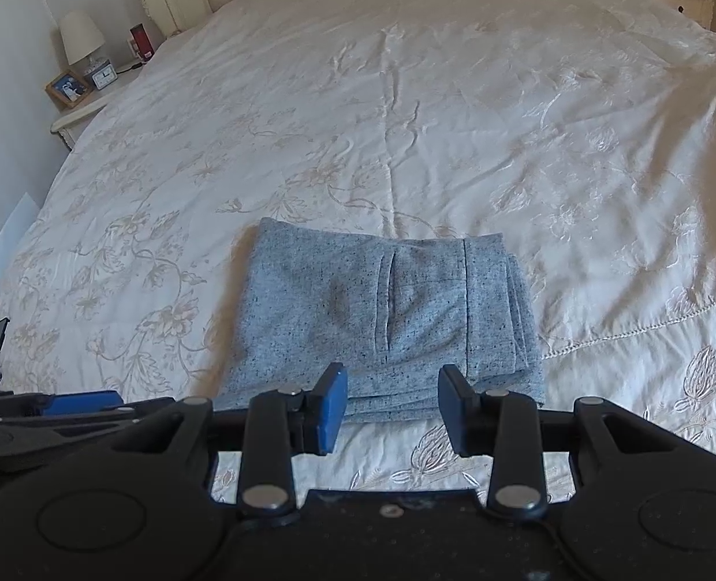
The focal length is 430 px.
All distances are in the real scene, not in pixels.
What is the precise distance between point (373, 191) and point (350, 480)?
0.364 metres

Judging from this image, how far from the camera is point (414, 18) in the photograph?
3.134ft

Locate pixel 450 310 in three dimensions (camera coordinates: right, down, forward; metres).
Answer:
(0.084, 0.019, 0.384)

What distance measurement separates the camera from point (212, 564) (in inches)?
1.76

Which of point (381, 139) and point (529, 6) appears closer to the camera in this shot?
point (381, 139)

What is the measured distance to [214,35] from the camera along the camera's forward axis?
1.210 meters

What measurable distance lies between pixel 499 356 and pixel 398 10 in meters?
1.065

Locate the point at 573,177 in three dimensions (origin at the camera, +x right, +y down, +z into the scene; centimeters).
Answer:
(28.0, -14.6, 49.8)

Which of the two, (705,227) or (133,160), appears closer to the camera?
(705,227)

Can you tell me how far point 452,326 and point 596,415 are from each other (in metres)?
0.299

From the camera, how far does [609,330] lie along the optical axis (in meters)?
0.371

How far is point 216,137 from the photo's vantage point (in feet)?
2.530

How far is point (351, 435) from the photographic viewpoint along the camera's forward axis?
1.234 feet

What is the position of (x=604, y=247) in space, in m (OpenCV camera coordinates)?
(0.276, -0.047, 0.428)

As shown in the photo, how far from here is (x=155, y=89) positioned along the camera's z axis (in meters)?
1.074

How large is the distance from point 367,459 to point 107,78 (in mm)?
1979

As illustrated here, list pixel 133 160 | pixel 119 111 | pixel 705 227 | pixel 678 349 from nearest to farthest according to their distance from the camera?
pixel 678 349, pixel 705 227, pixel 133 160, pixel 119 111

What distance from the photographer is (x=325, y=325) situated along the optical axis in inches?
16.51

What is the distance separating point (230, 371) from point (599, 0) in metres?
1.179

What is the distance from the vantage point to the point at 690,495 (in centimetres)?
4.5

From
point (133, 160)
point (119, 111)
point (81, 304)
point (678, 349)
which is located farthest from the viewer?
point (119, 111)

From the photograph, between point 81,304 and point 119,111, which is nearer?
point 81,304

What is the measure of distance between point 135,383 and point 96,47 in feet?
6.090
